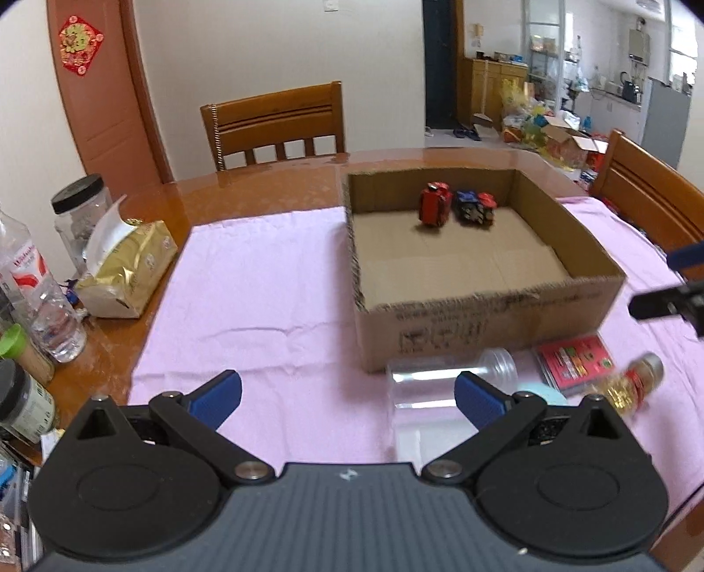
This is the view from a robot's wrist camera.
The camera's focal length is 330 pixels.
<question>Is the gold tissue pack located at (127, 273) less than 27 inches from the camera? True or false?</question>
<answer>True</answer>
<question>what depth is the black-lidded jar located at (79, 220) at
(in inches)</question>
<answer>13.0 inches from the camera.</answer>
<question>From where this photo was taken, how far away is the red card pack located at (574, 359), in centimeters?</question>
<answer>Its depth is about 24.0 centimeters.</answer>
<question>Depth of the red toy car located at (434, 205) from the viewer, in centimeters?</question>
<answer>Maybe 36.6 centimeters.</answer>
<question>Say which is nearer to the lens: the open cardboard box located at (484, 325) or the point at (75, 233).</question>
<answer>That would be the open cardboard box located at (484, 325).</answer>
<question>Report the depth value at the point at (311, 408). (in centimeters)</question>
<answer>24.6 centimeters.</answer>
